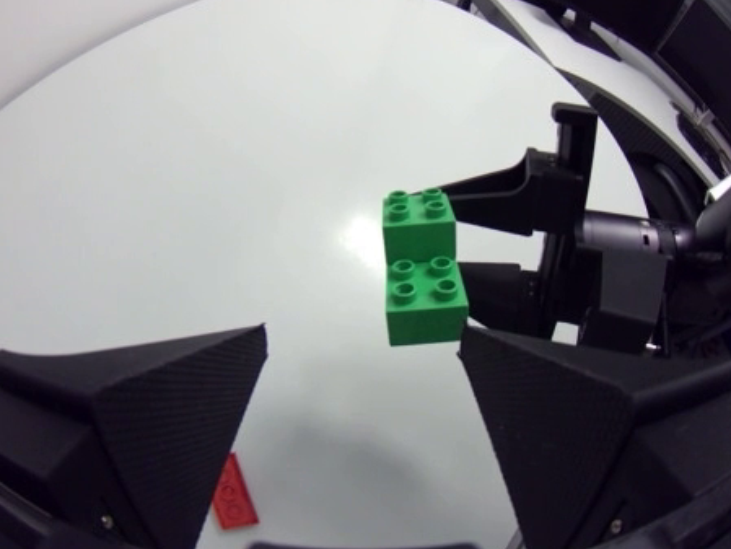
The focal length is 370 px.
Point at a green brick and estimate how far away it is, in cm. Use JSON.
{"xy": [427, 300], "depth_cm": 13.8}
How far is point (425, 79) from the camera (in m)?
0.568
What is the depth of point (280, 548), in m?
0.216
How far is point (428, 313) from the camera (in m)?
0.134
